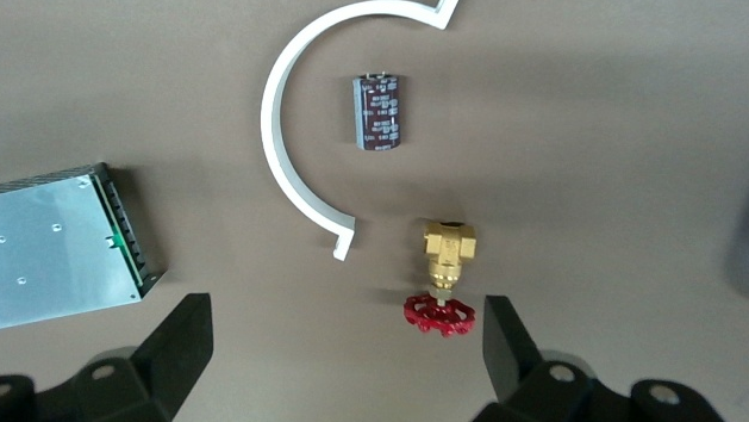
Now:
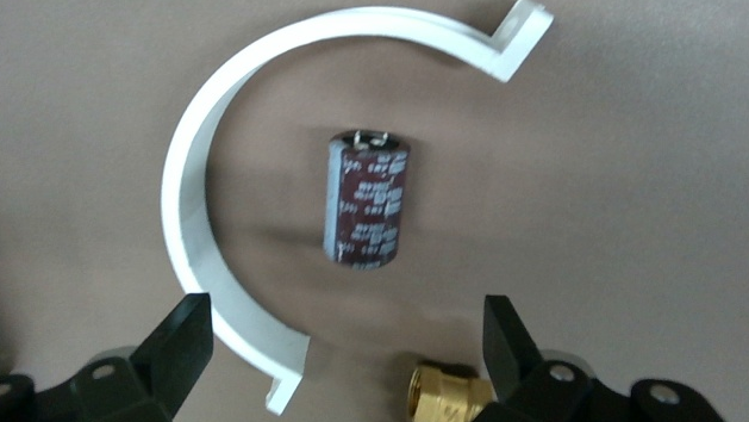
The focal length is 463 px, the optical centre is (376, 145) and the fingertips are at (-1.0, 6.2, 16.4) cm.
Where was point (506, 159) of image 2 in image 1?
[458, 79]
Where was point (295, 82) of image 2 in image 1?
[327, 52]
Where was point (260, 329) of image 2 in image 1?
[323, 208]
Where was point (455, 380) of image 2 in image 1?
[450, 228]
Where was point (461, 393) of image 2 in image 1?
[454, 233]
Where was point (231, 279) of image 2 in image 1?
[302, 182]
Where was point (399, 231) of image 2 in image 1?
[400, 126]
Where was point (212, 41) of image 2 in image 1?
[277, 34]
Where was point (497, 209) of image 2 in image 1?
[458, 110]
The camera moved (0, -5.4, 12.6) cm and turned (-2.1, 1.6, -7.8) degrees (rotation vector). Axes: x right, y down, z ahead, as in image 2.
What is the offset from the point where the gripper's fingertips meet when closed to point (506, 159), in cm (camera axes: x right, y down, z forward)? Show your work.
Same point in image 1: (458, 79)
Lens distortion: small
Without the rotation = (458, 79) rotated by (2.1, -1.6, 7.8) degrees = (455, 73)
Parallax in y = 73 - 159 = -86 px
Pixels from centre = 73 - 145 = -72 px
Depth = (focal length * move down - pixels from centre * move ahead) / parallax = (463 * (-5.4) - (-72) * 12.6) / (-86) = (-2500.2 - (-907.2)) / (-86) = -1593 / (-86) = 18.5 cm
Right of the camera = (x - centre x) * depth / focal length = (506 - 376) * 18.5 / 463 = 5.2 cm
Down from the camera = (y - centre y) * depth / focal length = (159 - 145) * 18.5 / 463 = 0.6 cm
From the fingertips = (right, down, depth) - fingertips = (5.2, 0.6, 18.5) - (-1.0, 6.2, 16.4) = (6.2, -5.6, 2.1) cm
Is that point where the fingertips would close? no
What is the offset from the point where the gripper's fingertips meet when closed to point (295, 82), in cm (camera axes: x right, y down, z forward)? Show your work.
Same point in image 1: (327, 52)
Lens distortion: small
Without the rotation = (327, 52) rotated by (2.1, -1.6, 7.8) degrees = (328, 27)
Parallax in y = 27 - 82 = -55 px
Pixels from centre = 27 - 145 = -118 px
Depth = (focal length * move down - pixels from centre * move ahead) / parallax = (463 * (-5.4) - (-118) * 12.6) / (-55) = (-2500.2 - (-1486.8)) / (-55) = -1013.4 / (-55) = 18.4 cm
Right of the camera = (x - centre x) * depth / focal length = (295 - 376) * 18.4 / 463 = -3.2 cm
Down from the camera = (y - centre y) * depth / focal length = (82 - 145) * 18.4 / 463 = -2.5 cm
From the fingertips = (right, down, depth) - fingertips = (-3.2, -2.5, 18.4) - (-1.0, 6.2, 16.4) = (-2.2, -8.7, 2.0) cm
Is that point where the fingertips would close? no
